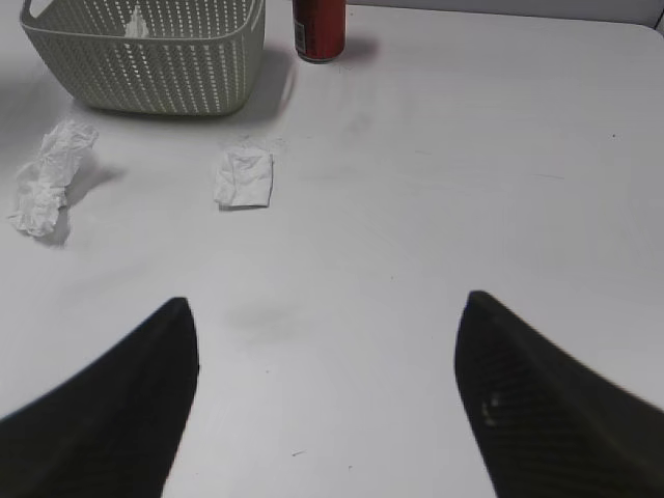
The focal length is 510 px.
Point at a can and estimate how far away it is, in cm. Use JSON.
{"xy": [319, 29], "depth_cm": 53.9}
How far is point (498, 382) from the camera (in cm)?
9.8
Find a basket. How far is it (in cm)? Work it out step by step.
Pixel: (146, 73)
Opposite edges: (42, 58), (259, 58)
Apparent size = 259 - 42 = 217 px
True size ~ 19.2 cm
Depth = focal length * true size / apparent size = 510 * 19.2 / 217 = 45.1 cm
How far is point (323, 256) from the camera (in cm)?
39.2
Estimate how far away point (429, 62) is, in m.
0.560
